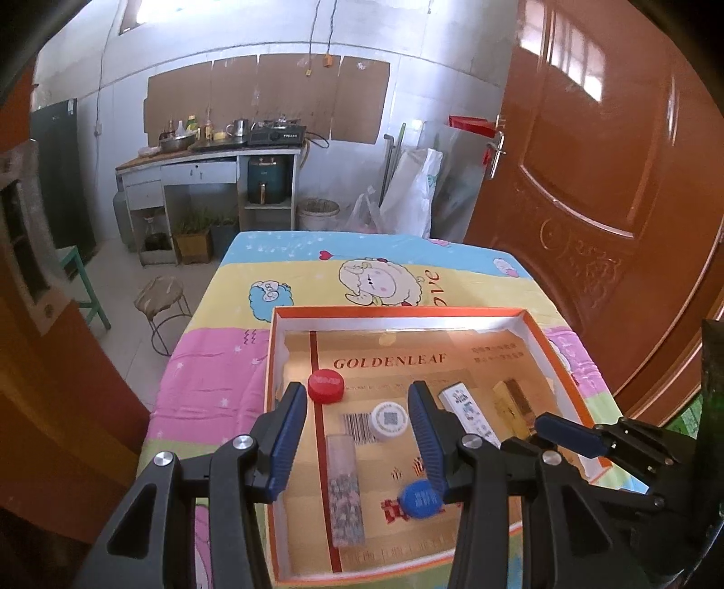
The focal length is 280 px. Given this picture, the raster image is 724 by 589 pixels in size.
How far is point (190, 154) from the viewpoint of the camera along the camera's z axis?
3.636 feet

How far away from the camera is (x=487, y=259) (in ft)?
1.56

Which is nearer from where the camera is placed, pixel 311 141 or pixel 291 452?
pixel 291 452

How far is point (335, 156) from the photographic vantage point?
5.561ft

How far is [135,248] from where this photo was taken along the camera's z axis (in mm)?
1548

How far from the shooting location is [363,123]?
1584 millimetres

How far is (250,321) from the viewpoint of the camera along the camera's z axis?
0.28 meters

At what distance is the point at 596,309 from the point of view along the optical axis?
48.2 cm

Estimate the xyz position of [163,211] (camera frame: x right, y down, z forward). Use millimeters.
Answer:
(-1270, -677, 1378)

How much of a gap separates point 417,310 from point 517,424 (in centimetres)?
15.2

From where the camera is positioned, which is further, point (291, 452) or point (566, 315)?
point (566, 315)

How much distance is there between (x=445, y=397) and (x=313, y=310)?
143 mm

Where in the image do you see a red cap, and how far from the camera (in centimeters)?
(326, 385), 21.4 centimeters

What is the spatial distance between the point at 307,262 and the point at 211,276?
56.22 inches

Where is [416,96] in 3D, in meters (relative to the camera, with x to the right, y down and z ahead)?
(0.403, -1.543, 1.468)

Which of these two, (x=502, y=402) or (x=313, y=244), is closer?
(x=502, y=402)

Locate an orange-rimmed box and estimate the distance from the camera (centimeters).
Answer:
(398, 312), 27.8 centimeters

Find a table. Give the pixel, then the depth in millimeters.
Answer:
(217, 376), 222 millimeters

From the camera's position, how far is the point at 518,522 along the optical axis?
0.467ft

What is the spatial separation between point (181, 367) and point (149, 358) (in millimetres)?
1173

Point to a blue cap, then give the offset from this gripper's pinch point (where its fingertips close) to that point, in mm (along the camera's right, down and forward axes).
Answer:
(420,498), offset (42, 89, 26)

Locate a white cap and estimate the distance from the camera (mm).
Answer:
[388, 420], 198 mm
